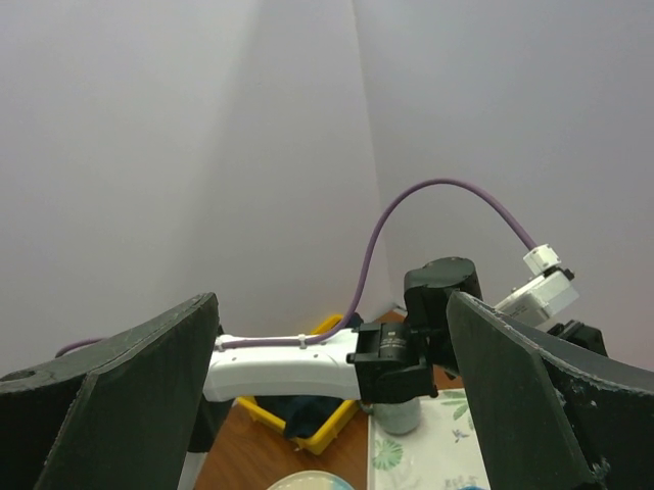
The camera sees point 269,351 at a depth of 17 inches.
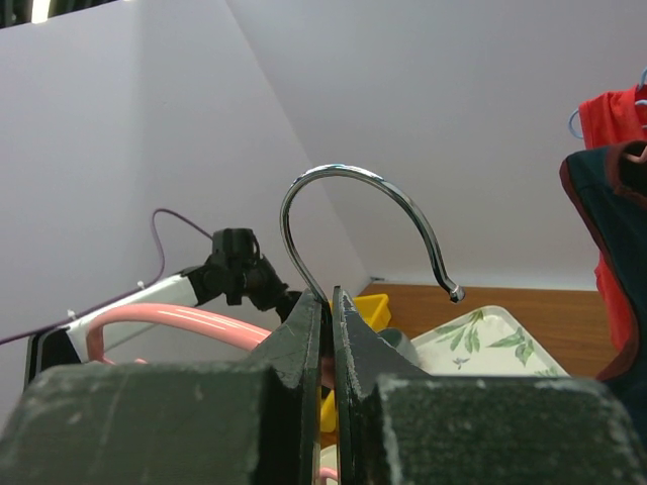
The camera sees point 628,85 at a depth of 23 inches.
